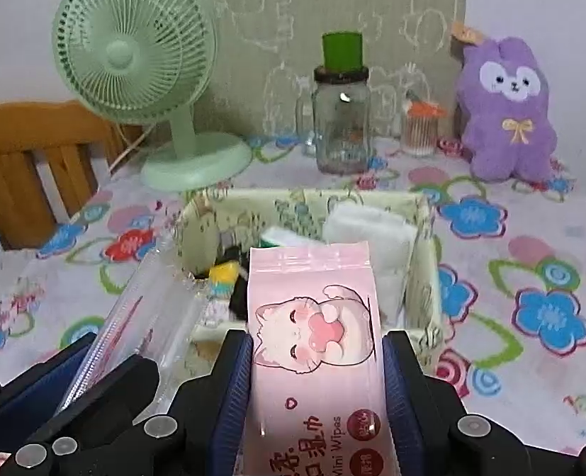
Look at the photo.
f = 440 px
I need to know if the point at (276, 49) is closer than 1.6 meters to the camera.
Yes.
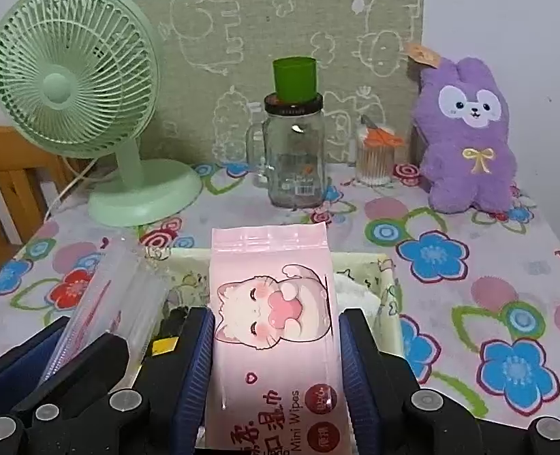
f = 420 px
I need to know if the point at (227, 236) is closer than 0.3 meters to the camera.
Yes.
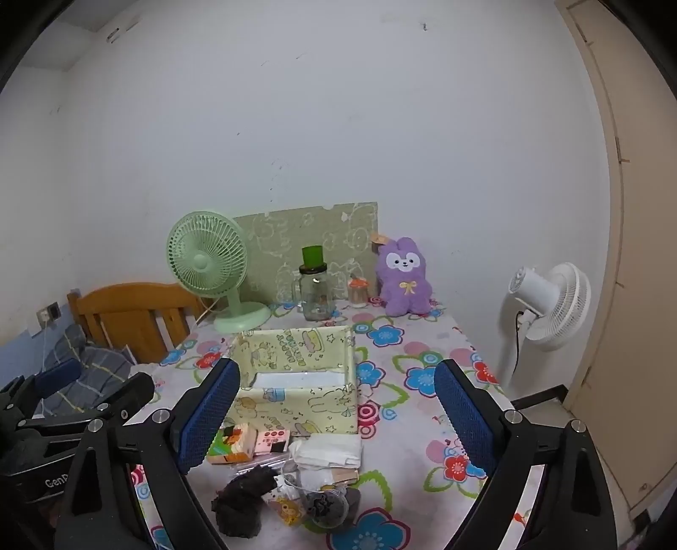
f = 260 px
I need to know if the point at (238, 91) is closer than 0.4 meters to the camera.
No.
